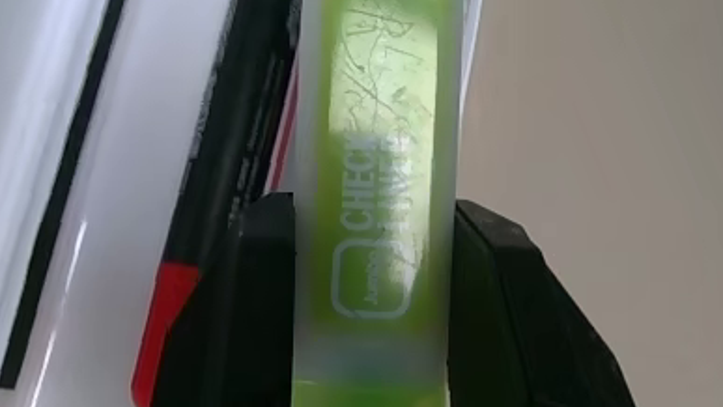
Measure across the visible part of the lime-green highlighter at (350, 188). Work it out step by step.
Physical size ~ 2.4 cm
Edge pixels: (296, 186), (452, 192)
Size in pixels = sqrt((452 - 296)**2 + (192 - 186)**2) = 156 px
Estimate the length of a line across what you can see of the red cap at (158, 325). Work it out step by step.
Physical size ~ 3.0 cm
Edge pixels: (132, 395), (182, 264)
Size in pixels = sqrt((182 - 132)**2 + (395 - 264)**2) = 140 px
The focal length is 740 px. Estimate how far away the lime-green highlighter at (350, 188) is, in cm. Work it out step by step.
Depth = focal length * physical size / size in pixels = 740 * 2.4 / 156 = 11.4 cm
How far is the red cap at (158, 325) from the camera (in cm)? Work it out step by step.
Depth = focal length * physical size / size in pixels = 740 * 3.0 / 140 = 15.9 cm
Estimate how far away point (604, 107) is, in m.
0.176
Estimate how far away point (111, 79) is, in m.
0.182
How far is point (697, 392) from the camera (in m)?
0.159
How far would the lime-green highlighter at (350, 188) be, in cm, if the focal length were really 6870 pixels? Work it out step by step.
Depth = focal length * physical size / size in pixels = 6870 * 2.4 / 156 = 105.7 cm
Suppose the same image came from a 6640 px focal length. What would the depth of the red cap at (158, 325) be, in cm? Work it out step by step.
Depth = focal length * physical size / size in pixels = 6640 * 3.0 / 140 = 142.3 cm
